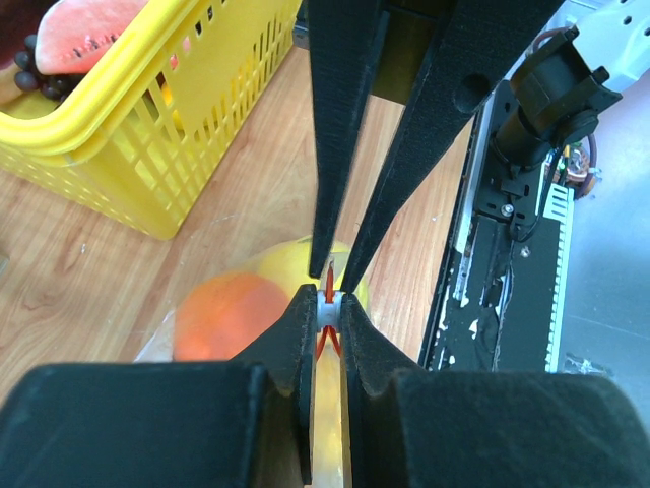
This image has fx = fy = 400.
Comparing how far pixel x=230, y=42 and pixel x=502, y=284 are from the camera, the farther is pixel x=502, y=284.
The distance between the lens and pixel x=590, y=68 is 33.4 centimeters.
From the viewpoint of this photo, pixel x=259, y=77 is 42.5 centimeters away.
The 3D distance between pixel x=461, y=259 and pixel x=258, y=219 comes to 22.5 centimeters.
